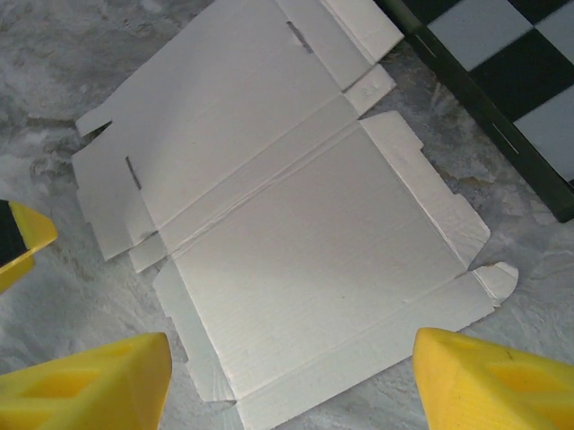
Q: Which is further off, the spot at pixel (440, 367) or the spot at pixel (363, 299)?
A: spot at pixel (363, 299)
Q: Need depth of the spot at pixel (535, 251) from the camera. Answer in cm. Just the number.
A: 21.0
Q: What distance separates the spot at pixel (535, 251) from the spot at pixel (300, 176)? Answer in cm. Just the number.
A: 16.1
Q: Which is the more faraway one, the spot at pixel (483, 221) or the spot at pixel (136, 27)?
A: spot at pixel (136, 27)
